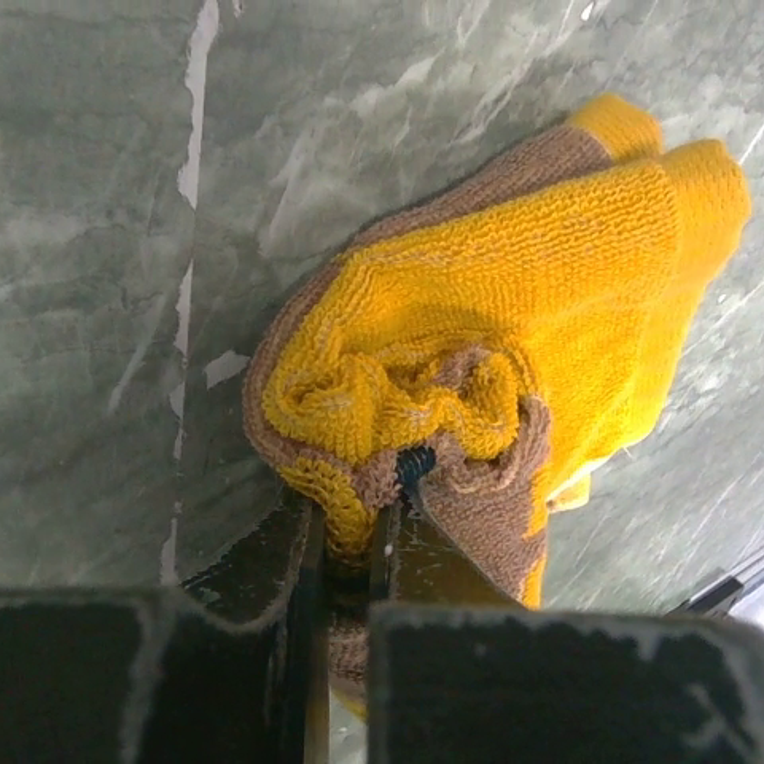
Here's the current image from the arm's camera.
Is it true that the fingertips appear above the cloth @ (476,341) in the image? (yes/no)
no
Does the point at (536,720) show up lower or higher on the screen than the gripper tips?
lower
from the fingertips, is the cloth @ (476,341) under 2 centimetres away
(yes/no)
no
